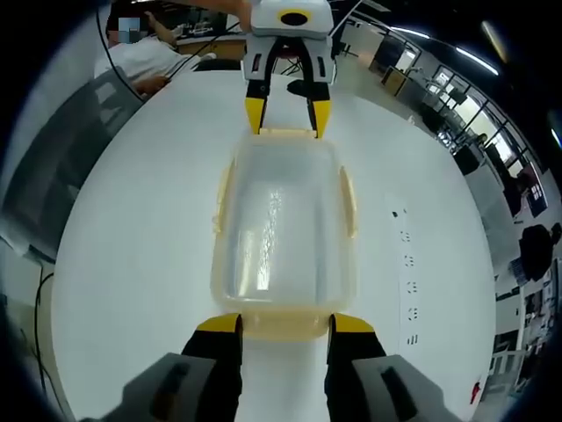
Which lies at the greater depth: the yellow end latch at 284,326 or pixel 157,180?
pixel 157,180

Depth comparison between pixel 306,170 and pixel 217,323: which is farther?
pixel 306,170

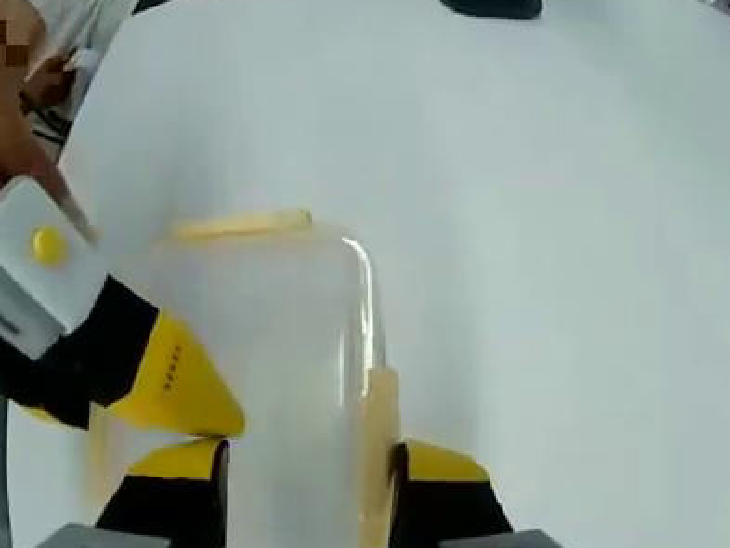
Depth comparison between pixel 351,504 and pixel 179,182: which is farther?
pixel 179,182

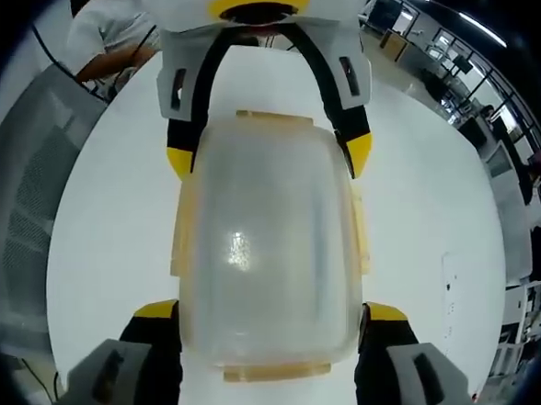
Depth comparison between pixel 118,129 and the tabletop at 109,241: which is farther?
pixel 118,129

